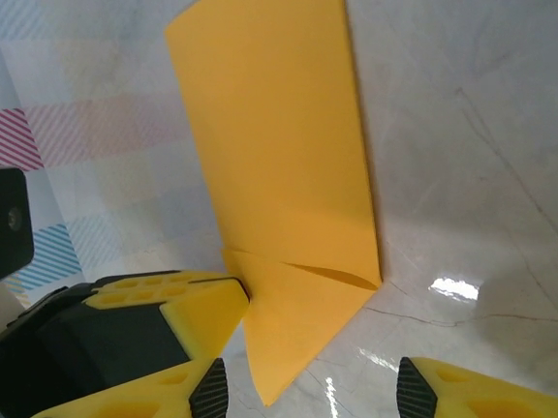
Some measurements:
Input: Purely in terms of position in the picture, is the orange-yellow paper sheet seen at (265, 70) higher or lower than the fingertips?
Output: higher
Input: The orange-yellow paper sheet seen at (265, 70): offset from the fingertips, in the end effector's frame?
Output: 0.6 inches left, 2.6 inches up, 2.5 inches forward
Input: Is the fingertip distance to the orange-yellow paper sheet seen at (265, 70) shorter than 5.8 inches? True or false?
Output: true
